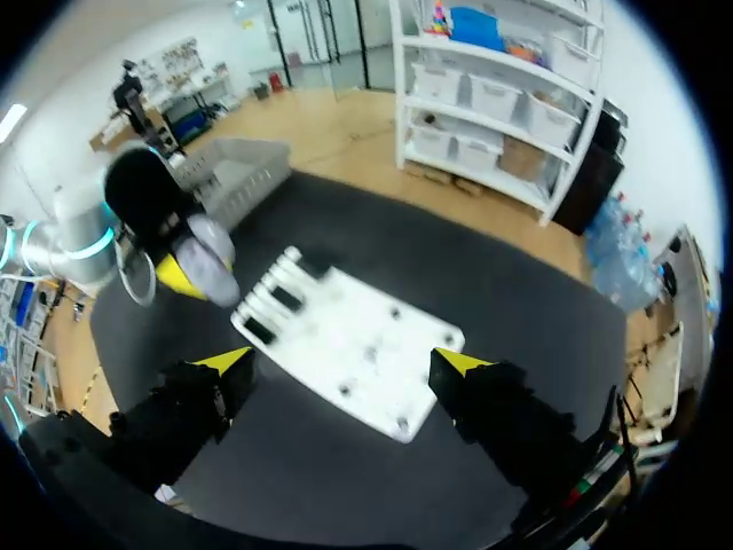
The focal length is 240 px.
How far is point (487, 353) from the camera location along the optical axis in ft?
0.901

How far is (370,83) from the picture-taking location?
9.234ft

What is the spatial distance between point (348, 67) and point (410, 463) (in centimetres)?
398.4

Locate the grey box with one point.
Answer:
(249, 169)

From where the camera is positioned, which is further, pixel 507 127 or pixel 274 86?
pixel 274 86

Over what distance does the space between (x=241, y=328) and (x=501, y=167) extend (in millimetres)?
1761

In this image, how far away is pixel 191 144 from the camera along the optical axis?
2666 millimetres

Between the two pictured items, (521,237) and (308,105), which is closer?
(521,237)

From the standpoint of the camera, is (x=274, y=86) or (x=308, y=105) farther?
(x=274, y=86)

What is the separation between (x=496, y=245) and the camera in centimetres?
36.3

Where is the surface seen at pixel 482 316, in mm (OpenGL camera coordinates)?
(185, -70, -303)

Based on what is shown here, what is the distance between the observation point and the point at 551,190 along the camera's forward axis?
1248mm

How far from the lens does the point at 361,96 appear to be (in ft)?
8.820

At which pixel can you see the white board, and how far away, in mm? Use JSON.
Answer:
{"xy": [344, 339], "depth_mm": 304}

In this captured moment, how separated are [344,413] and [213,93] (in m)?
4.756

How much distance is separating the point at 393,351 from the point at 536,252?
143.0cm

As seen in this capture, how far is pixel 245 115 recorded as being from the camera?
2.901 m

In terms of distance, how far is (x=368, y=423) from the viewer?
244 mm

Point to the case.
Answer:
(213,259)

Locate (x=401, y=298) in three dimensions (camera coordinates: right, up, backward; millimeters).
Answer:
(69, -43, -334)
